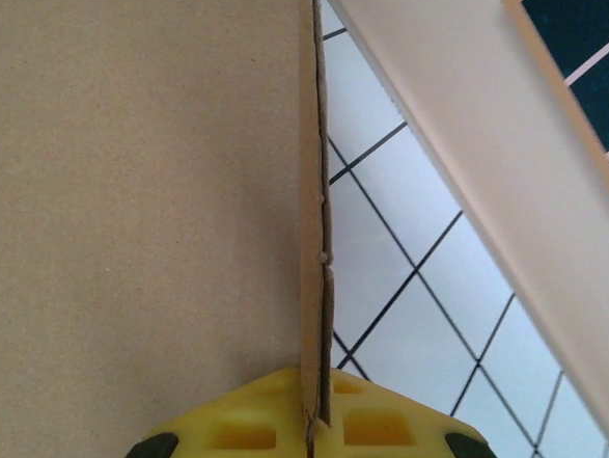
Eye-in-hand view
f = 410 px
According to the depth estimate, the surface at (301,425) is 2.6 inches from the camera.
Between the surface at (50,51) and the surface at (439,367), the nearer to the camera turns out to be the surface at (50,51).
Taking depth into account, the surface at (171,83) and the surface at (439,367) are 10.9 inches apart.
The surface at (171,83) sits 6.4 inches from the camera.
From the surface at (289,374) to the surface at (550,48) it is 13.8 inches.
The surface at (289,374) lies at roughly 3.3 inches from the camera.
